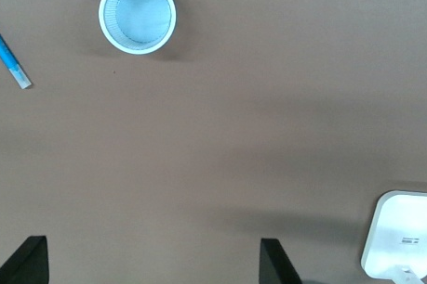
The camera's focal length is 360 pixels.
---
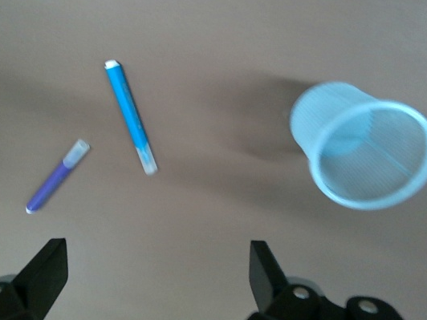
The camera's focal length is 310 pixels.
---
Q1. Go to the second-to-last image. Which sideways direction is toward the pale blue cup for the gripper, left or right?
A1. left

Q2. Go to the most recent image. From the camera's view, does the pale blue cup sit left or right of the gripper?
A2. right

